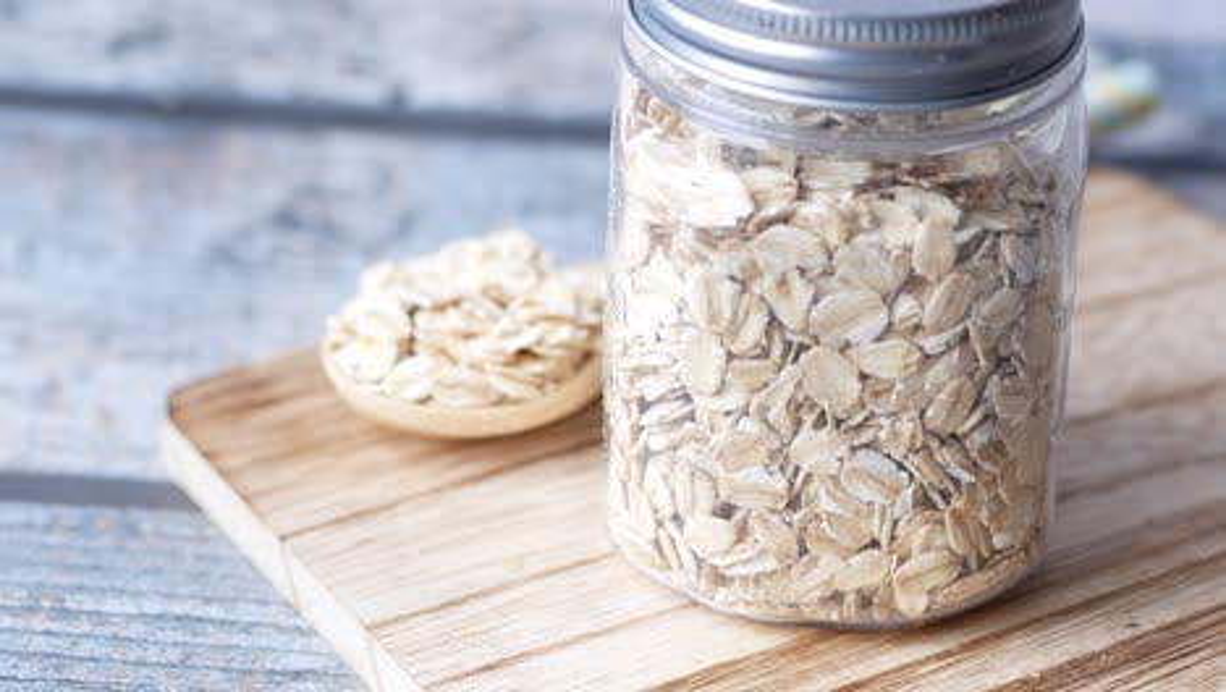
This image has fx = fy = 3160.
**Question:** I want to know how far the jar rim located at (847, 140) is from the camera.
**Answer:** About 49.6 centimeters.

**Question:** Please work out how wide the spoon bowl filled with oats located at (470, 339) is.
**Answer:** roughly 3.6 centimeters

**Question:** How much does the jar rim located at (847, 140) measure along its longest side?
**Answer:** Best guess, 6.9 centimeters.

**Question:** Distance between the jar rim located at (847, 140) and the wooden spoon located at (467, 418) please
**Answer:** Best guess: 11.1 centimeters.

